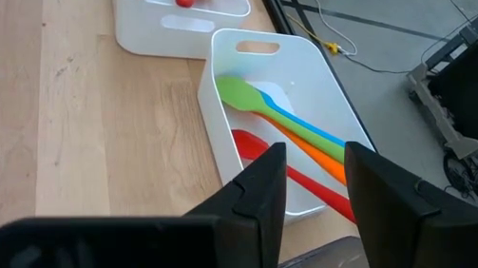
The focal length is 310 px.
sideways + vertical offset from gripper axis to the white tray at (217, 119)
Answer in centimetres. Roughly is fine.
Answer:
Left: 8 centimeters; down: 6 centimeters.
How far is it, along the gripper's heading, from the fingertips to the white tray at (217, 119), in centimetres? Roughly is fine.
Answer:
18 centimeters.
